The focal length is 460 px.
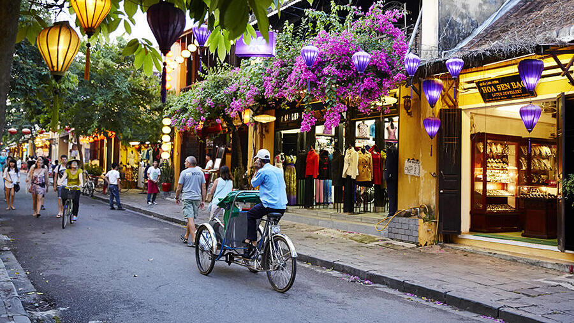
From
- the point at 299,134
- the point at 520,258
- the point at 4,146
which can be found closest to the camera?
the point at 520,258

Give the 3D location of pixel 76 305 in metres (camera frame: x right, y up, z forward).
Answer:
(-2.60, -1.78, 5.69)

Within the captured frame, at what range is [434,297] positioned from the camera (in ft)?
22.1

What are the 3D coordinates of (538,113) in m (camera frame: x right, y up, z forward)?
(5.01, 0.95, 9.16)

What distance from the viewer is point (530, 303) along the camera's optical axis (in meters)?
6.17

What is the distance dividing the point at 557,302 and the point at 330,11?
11.6 m

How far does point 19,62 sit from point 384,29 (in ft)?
33.7

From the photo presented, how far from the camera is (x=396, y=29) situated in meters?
11.5

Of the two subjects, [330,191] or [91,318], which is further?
[330,191]

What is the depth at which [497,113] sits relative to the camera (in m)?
11.7

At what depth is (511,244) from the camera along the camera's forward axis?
9.84 m

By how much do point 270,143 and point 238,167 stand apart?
69.6 inches

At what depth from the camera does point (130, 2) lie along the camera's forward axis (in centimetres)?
431

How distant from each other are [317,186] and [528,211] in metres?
7.05

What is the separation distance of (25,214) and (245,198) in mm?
11183

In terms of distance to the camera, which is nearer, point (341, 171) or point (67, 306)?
point (67, 306)

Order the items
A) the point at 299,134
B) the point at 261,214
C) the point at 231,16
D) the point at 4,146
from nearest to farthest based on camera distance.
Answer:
the point at 231,16 < the point at 261,214 < the point at 299,134 < the point at 4,146

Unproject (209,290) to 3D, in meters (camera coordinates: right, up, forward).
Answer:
(-1.09, -1.82, 6.47)

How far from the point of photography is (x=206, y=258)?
24.6 feet

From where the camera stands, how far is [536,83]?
8.48m

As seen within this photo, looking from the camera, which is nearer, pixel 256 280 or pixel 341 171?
pixel 256 280

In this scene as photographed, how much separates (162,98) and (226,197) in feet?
8.37

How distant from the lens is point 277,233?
22.4 ft
